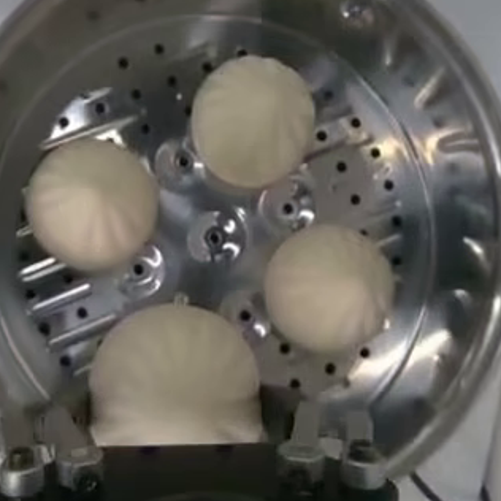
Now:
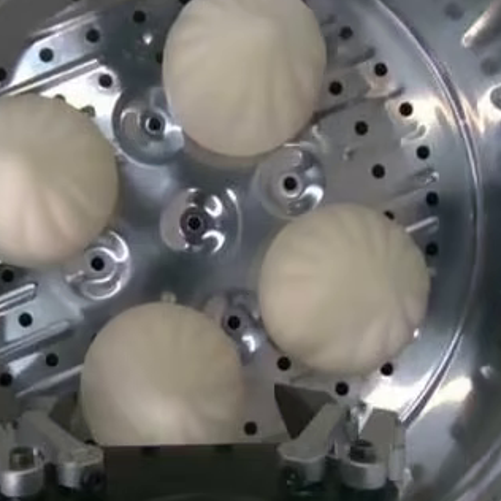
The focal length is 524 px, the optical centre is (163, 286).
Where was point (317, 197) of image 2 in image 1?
[310, 218]
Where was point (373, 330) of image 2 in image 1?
[353, 322]
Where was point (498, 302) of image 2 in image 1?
[448, 300]
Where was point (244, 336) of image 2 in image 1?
[255, 326]
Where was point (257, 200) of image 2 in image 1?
[262, 221]
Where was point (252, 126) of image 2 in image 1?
[262, 165]
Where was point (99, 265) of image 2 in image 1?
[139, 270]
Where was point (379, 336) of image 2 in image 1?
[358, 327]
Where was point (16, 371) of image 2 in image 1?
[73, 354]
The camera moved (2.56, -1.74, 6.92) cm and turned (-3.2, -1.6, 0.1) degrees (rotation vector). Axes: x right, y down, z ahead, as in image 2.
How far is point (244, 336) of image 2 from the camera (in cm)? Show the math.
Match in image 1: (255, 326)
Lens distortion: small
With the camera's turn undone = (255, 326) rotated by (3.2, 1.6, -0.1) degrees = (270, 297)
Disparity in y = 297 - 336 = -39 px
Pixels from centre = 297 - 286 = 11 px
Depth = (focal length * move down - pixels from centre * move ahead) / disparity = (524 * (-1.74) - 11 * 6.92) / (-39) = (-911.76 - 76.12) / (-39) = -987.88 / (-39) = 25.3 cm
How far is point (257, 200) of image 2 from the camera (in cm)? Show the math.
Match in image 1: (262, 221)
Lens distortion: small
With the camera's turn undone = (262, 221) rotated by (3.2, 1.6, -0.1) degrees = (278, 190)
Disparity in x = 278 - 257 = 21 px
Pixels from centre = 278 - 163 = 115 px
Depth = (focal length * move right - pixels from centre * move ahead) / disparity = (524 * 2.56 - 115 * 6.92) / 21 = (1341.44 - 795.8) / 21 = 545.64 / 21 = 26.0 cm
